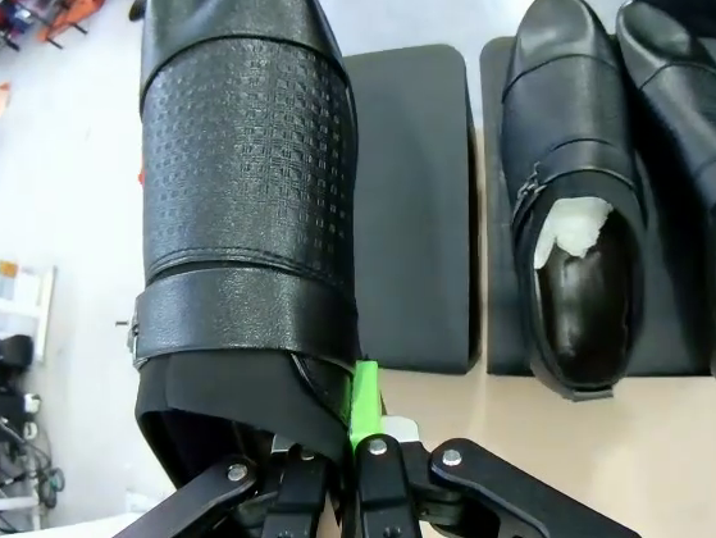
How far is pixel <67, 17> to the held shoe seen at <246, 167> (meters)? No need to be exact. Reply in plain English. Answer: I'd say 3.8 meters.
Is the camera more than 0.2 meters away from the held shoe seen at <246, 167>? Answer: No
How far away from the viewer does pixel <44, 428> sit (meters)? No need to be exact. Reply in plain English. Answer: Looks like 1.9 meters.
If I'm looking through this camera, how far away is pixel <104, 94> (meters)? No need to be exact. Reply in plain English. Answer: The camera is 2.3 meters from pixel <104, 94>.
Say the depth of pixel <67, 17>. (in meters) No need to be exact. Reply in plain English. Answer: That's 2.6 meters.
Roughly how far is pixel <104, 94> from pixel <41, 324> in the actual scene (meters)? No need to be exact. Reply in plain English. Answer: Roughly 1.4 meters.
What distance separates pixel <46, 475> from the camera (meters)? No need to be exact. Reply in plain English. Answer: The camera is 1.8 meters from pixel <46, 475>.
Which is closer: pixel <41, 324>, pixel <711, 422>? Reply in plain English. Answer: That would be pixel <711, 422>.
